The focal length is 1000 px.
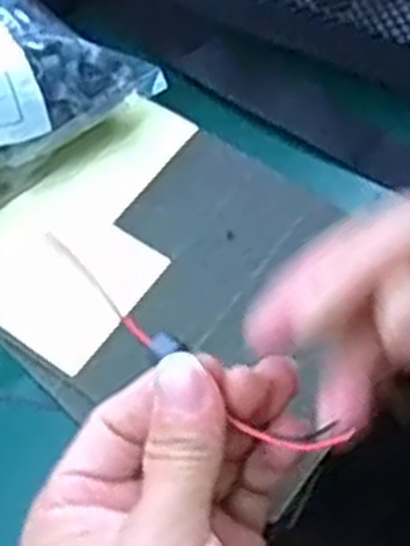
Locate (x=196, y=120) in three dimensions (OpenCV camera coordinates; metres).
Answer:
(-0.004, -0.065, 0.427)

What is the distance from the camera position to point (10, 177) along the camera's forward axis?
0.403 metres

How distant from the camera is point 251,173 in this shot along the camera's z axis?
1.355 feet

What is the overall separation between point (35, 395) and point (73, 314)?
3.4cm

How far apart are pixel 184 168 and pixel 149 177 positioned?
0.016 meters

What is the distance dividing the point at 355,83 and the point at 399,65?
0.79 inches

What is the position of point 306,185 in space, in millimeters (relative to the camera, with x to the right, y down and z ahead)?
(41, -36, 407)

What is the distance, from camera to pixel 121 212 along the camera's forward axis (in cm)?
40.4

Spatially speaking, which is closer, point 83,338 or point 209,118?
point 83,338

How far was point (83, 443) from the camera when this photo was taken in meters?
0.301

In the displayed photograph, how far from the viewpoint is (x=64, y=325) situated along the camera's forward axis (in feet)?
1.249

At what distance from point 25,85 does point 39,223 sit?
0.057 metres

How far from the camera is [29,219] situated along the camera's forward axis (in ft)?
1.329

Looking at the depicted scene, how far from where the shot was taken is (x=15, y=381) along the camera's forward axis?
1.227ft

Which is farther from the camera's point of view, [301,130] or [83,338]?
[301,130]

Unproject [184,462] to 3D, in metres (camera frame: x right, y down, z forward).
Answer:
(-0.006, 0.052, 0.272)

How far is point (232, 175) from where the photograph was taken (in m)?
0.413

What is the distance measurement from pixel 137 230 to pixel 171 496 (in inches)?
6.15

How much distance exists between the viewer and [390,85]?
42.0 centimetres

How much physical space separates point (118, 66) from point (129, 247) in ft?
0.240
